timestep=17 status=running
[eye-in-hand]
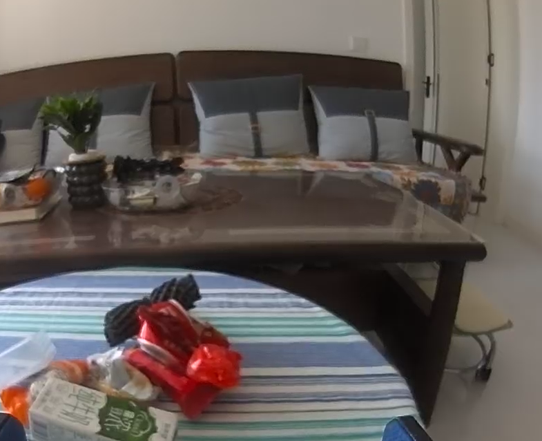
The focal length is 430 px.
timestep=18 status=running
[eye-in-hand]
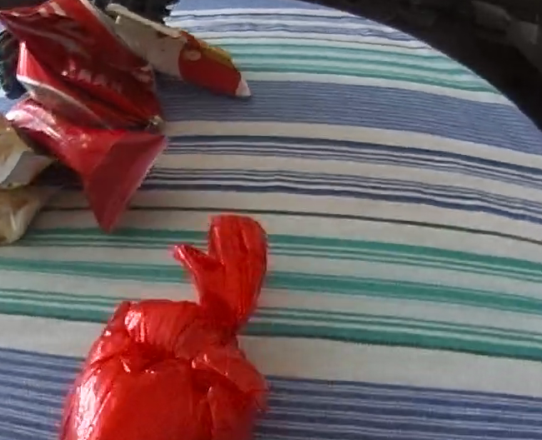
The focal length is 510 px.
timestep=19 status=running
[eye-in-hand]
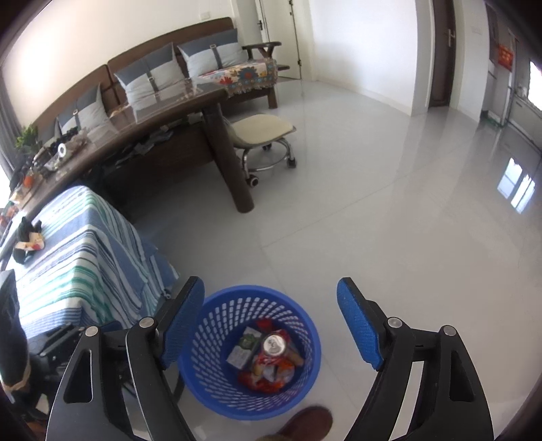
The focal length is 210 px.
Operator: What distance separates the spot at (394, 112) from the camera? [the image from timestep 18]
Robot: 0.281m
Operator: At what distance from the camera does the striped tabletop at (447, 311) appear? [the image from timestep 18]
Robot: 0.176m
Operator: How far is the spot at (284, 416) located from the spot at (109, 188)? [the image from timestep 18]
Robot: 0.110m
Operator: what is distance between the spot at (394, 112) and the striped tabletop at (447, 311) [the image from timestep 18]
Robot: 0.140m
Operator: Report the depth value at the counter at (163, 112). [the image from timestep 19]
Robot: 0.463m
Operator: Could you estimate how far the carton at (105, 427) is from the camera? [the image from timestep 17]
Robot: 0.282m
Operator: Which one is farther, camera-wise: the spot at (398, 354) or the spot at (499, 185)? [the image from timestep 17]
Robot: The spot at (499, 185)
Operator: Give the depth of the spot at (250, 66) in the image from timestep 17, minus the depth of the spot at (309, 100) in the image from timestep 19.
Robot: 0.607m
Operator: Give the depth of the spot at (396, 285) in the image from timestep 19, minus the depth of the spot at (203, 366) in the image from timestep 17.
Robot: 0.212m
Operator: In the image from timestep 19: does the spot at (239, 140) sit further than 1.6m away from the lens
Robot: Nope
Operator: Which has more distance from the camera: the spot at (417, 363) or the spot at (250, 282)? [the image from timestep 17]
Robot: The spot at (417, 363)
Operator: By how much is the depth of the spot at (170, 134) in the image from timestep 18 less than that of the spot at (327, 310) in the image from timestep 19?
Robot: 0.291m
